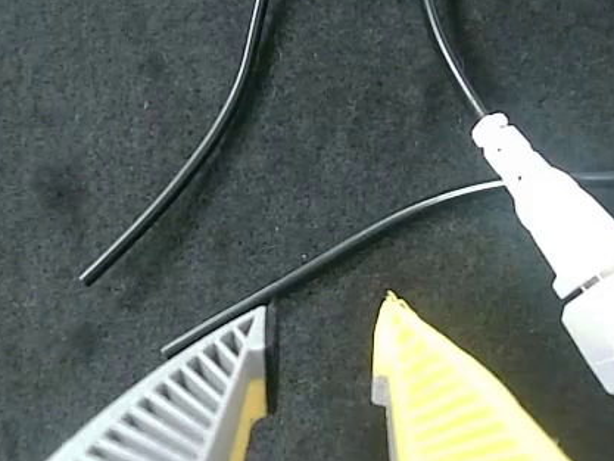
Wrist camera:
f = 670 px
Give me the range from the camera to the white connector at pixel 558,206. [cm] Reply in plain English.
Its depth is about 13cm.
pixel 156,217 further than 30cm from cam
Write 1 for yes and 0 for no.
0
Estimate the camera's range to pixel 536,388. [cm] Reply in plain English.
Roughly 14cm from the viewpoint.
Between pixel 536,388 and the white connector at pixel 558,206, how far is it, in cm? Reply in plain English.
~4cm
